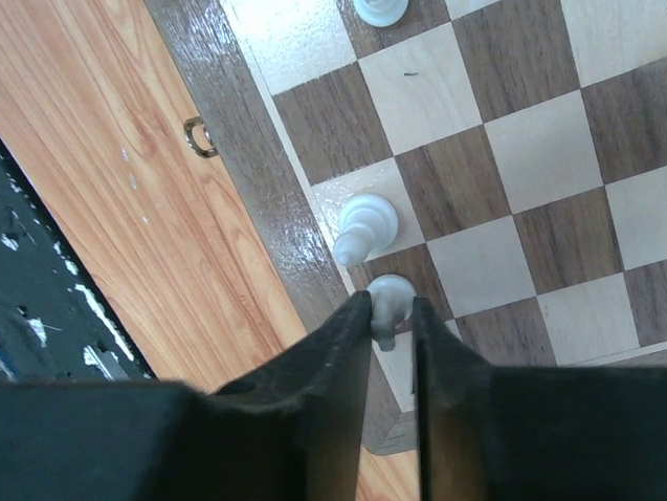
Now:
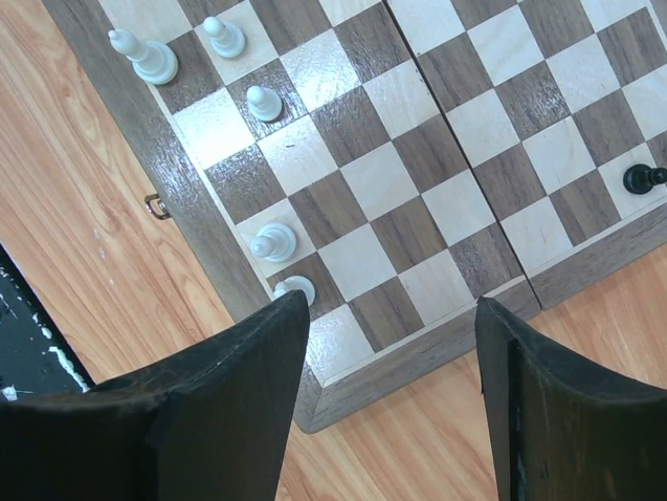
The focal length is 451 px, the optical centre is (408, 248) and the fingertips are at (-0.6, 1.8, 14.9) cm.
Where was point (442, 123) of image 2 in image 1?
out of view
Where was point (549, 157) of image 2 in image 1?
out of view
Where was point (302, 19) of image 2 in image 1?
out of view
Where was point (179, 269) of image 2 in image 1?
[231, 219]
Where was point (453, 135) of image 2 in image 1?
out of view
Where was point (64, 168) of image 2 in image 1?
[79, 52]
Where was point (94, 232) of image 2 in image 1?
[123, 152]
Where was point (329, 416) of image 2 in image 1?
[405, 443]
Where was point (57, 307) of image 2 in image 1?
[81, 241]
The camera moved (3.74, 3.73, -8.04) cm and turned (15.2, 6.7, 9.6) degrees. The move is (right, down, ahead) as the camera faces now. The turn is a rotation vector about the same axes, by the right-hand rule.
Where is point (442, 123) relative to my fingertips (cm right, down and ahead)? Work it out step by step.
In image 1: out of view, so can't triangulate
Estimated depth ~ 22.6 cm
Right of the camera = (x - centre x) * depth / focal length = (442 - 408) * 22.6 / 451 = 1.7 cm
Down from the camera = (y - centre y) * depth / focal length = (123 - 248) * 22.6 / 451 = -6.3 cm
From the fingertips = (right, down, depth) - fingertips = (1.7, -6.3, 22.6) - (-0.6, 1.8, 14.9) = (2.3, -8.1, 7.7) cm
If I closed now, would that point be between the fingertips? no
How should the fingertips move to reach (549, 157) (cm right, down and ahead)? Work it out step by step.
In image 1: out of view, so can't triangulate
Estimated depth ~ 23.0 cm
Right of the camera = (x - centre x) * depth / focal length = (549 - 408) * 23.0 / 451 = 7.2 cm
Down from the camera = (y - centre y) * depth / focal length = (157 - 248) * 23.0 / 451 = -4.6 cm
From the fingertips = (right, down, depth) - fingertips = (7.2, -4.6, 23.0) - (-0.6, 1.8, 14.9) = (7.8, -6.4, 8.1) cm
If I closed now, would that point be between the fingertips? no
